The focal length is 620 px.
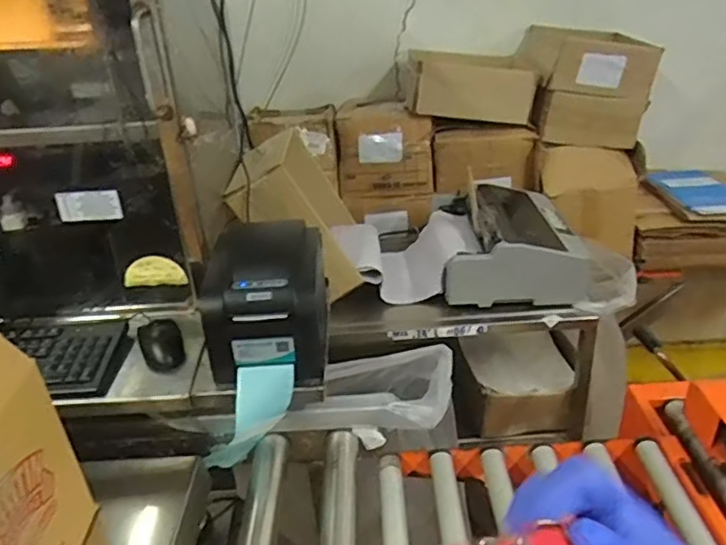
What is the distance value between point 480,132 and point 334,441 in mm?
916

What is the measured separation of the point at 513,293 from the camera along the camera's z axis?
46.76 inches

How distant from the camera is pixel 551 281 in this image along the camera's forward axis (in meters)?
1.18

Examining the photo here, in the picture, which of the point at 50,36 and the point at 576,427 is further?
the point at 576,427

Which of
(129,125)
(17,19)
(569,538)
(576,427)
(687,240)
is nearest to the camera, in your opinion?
(569,538)

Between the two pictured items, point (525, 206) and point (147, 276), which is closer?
point (147, 276)

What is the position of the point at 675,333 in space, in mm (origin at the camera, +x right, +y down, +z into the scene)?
(1248, 243, 2480)

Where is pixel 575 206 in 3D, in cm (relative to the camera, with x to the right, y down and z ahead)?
(53.7, -16.8, 156.5)

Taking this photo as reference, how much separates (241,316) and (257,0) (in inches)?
29.91

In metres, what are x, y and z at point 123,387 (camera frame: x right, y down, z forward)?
(-0.327, 0.157, 0.846)

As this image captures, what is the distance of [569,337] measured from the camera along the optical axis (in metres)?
1.42

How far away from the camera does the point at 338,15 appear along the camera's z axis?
169.9cm

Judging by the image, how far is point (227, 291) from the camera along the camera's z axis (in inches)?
31.45

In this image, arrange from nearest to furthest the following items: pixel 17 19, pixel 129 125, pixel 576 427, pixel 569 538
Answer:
pixel 569 538 → pixel 129 125 → pixel 17 19 → pixel 576 427

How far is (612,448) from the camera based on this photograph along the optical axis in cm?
86.2

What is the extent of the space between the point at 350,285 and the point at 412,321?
14.2 cm

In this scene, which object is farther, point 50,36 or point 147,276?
point 50,36

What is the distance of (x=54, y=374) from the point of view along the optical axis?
842 millimetres

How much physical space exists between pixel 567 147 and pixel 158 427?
1.14 metres

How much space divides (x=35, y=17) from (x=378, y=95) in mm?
965

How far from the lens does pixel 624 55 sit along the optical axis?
4.674ft

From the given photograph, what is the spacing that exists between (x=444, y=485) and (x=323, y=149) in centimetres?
96.0

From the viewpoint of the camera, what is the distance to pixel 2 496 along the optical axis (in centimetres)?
60.7
